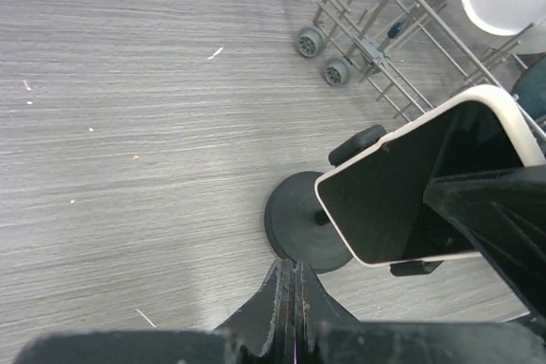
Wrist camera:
the phone along-axis offset from the fingertips (cm) ... 4.1
lateral correction for the phone (cm) ... right by 7.5
